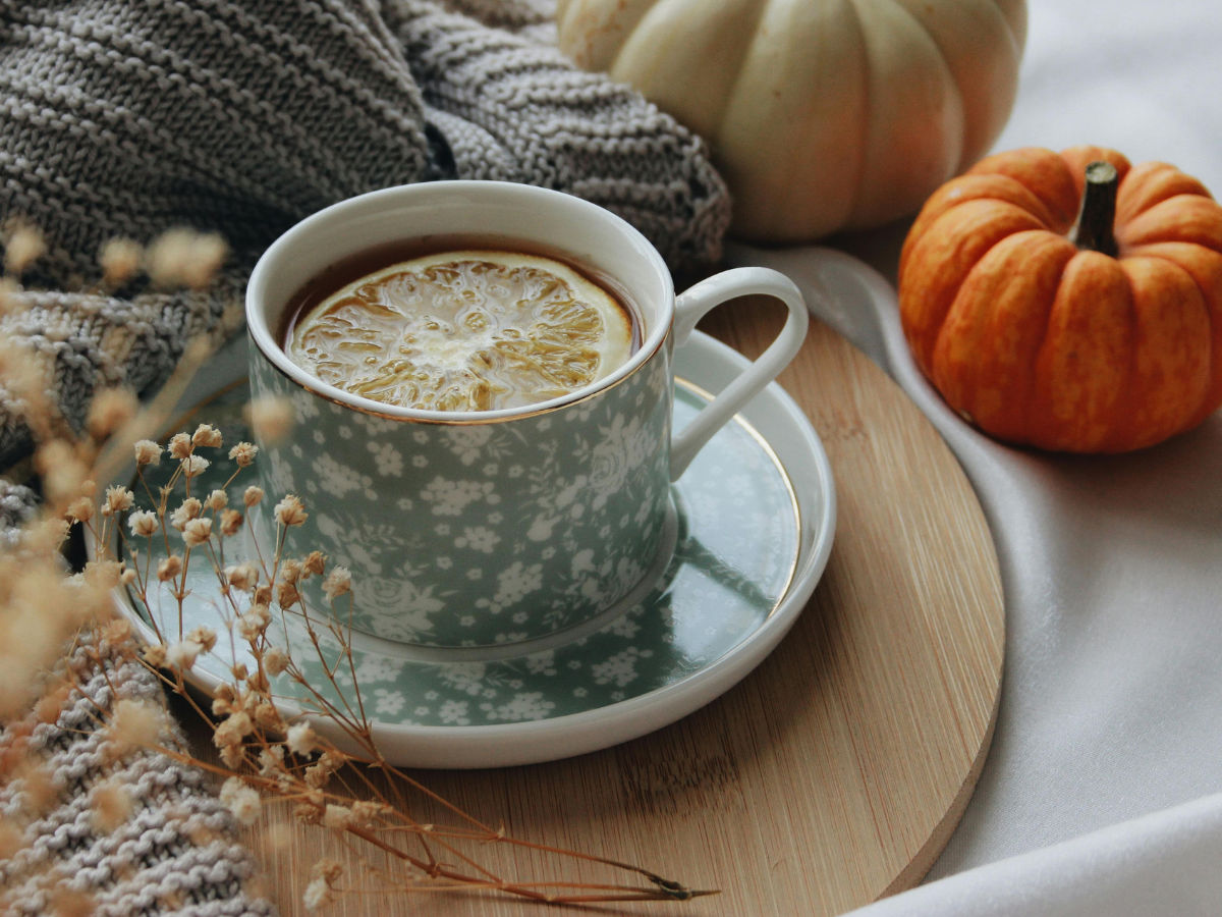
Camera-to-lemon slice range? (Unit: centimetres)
35.7
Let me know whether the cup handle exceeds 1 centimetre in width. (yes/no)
Yes.
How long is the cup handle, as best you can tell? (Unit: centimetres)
4.6
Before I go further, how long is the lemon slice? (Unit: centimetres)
6.6
